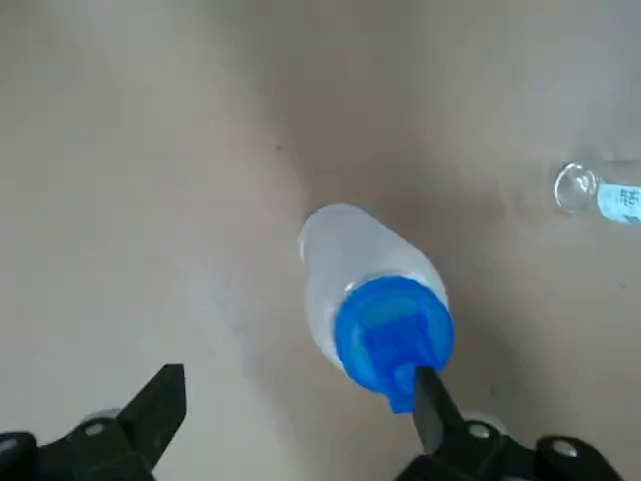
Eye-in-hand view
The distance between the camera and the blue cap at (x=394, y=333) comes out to 176 mm.
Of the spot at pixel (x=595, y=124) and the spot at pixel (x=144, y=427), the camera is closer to the spot at pixel (x=144, y=427).
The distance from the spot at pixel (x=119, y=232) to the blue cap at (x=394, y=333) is 352 mm.
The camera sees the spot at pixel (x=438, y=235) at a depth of 447 mm.
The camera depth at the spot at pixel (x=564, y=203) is 451 mm.
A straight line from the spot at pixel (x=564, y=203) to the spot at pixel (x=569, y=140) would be 72 mm long.
